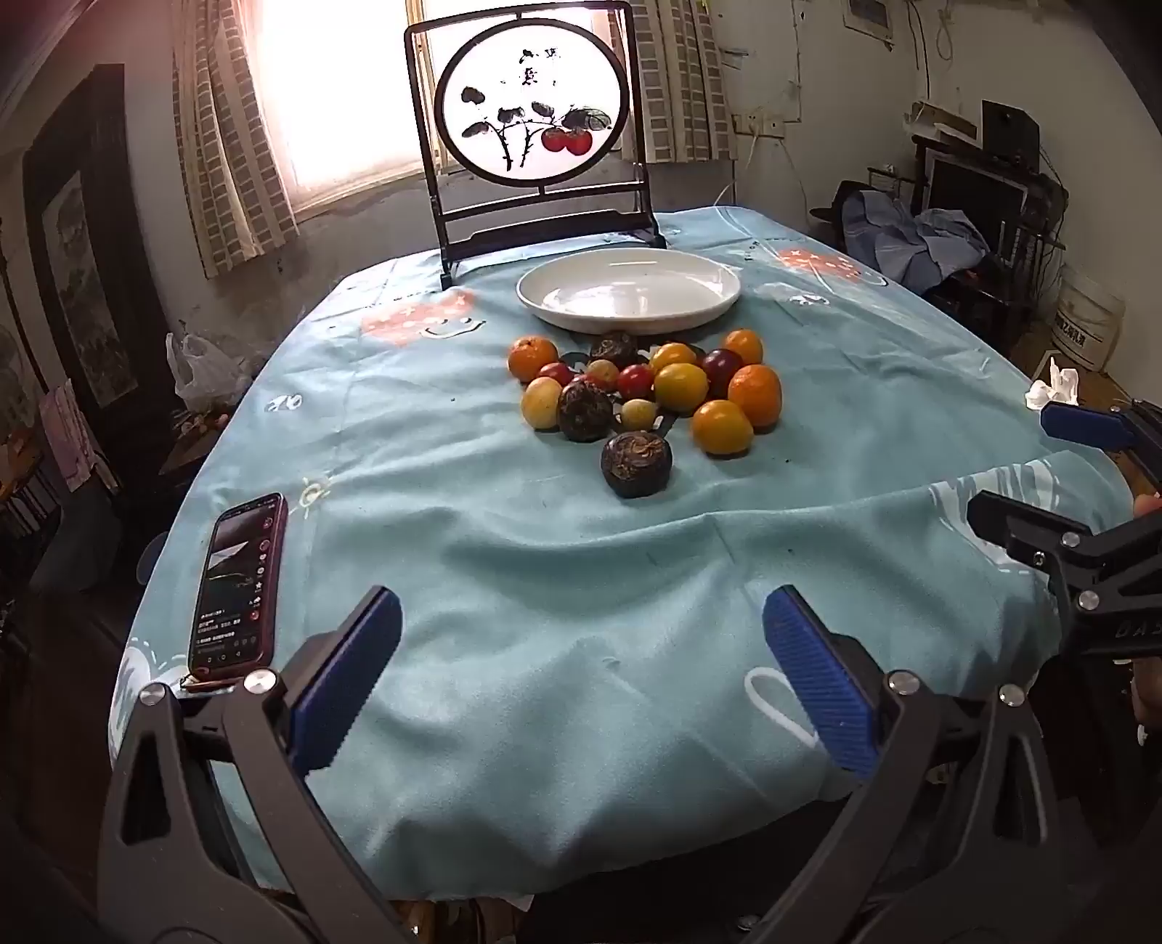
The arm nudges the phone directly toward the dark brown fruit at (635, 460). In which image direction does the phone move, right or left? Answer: right
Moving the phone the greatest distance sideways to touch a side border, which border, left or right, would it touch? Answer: right
